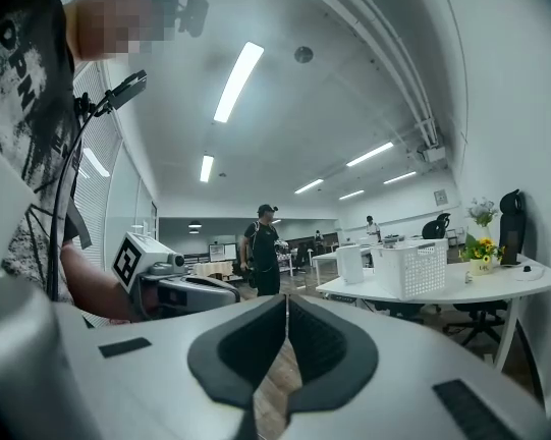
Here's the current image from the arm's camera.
(1) From this vantage point, how far off is point 418,205 (feet)? Roughly is fine.
Solution: 14
(2) Which is closer to the camera if you compare point 404,106 and point 169,172?
Solution: point 404,106
(3) What's the difference between how far point 167,179 is and how far point 343,85 is from the camera (feet)? Roughly is fine.
Solution: 8
